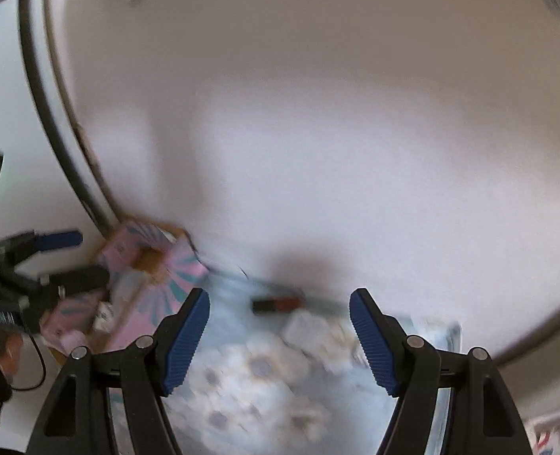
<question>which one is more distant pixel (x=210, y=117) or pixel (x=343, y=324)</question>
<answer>pixel (x=343, y=324)</answer>
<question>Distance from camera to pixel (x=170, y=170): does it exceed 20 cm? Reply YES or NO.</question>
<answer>YES</answer>
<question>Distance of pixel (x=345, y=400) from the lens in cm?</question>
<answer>29.4</answer>
